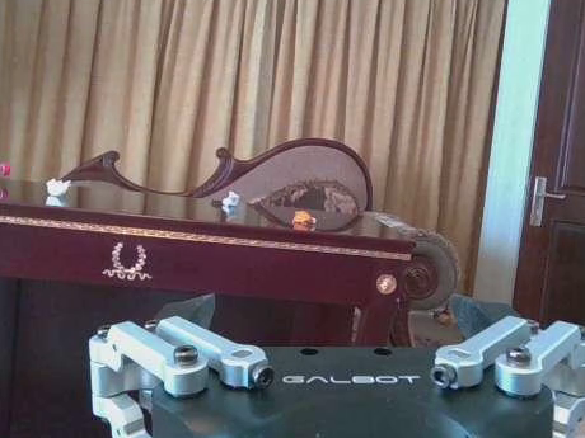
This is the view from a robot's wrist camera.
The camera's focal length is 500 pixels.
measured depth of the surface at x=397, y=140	3.240m
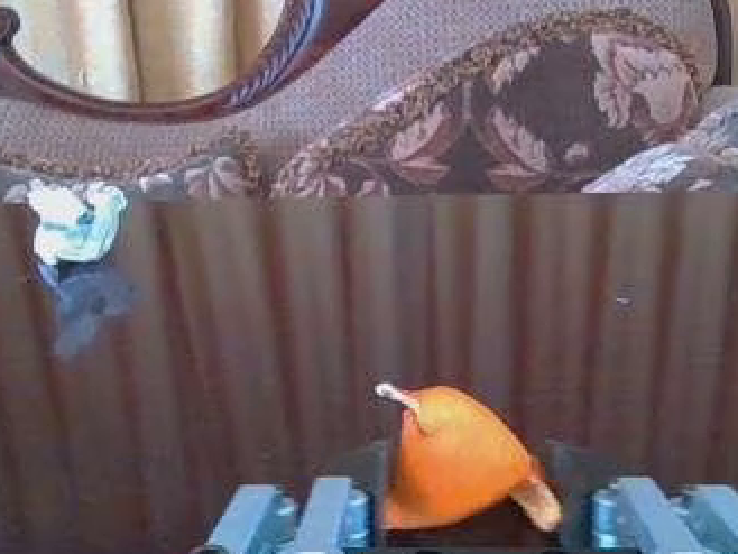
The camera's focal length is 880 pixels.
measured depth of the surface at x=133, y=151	1.617m
